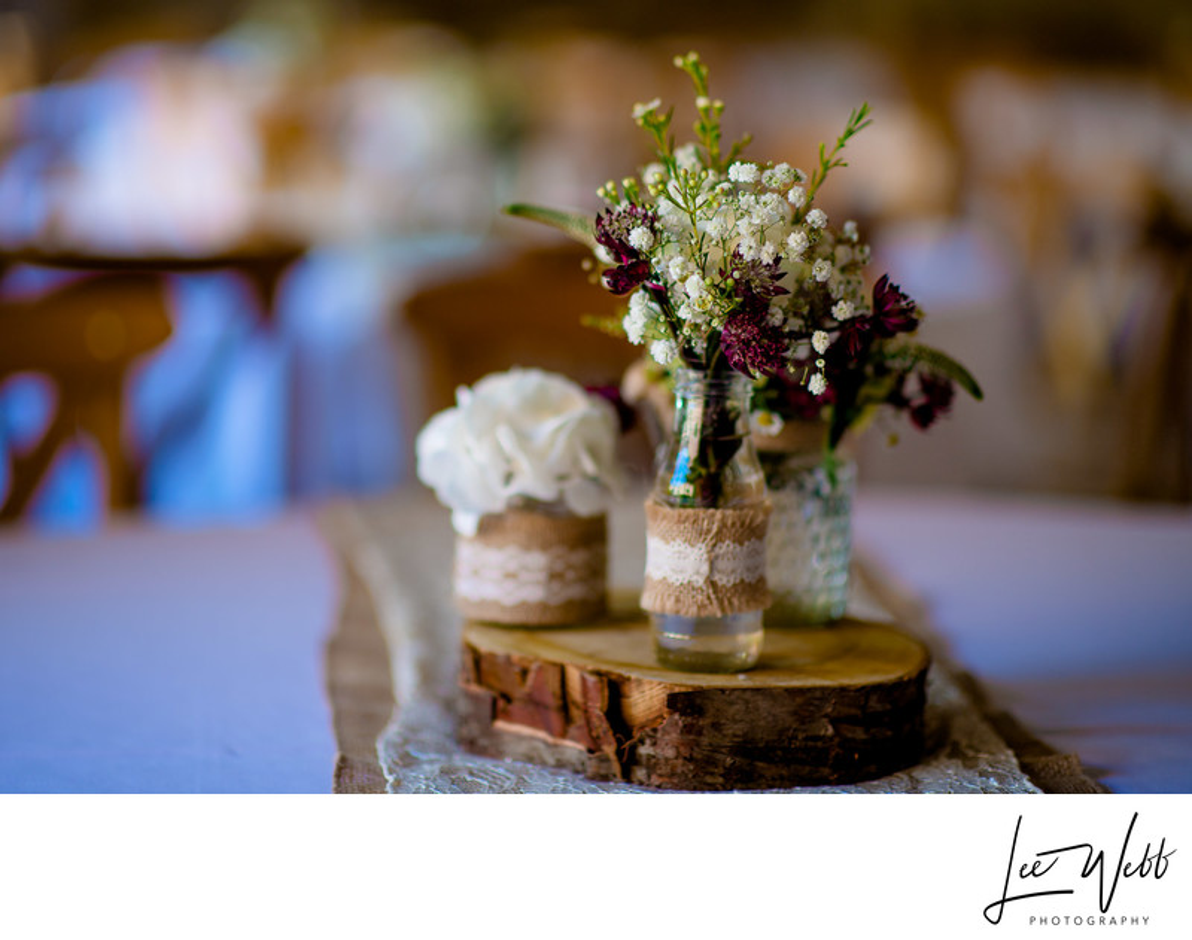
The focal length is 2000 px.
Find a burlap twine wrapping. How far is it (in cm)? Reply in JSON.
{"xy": [532, 569], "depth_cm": 101.7}
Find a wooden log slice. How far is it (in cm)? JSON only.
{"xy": [698, 714], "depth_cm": 93.0}
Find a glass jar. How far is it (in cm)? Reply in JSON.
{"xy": [708, 531], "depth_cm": 94.6}
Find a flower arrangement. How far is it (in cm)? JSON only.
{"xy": [757, 280], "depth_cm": 91.9}
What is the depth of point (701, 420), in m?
0.95
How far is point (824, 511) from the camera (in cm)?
104.7
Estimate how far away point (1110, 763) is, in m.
0.98
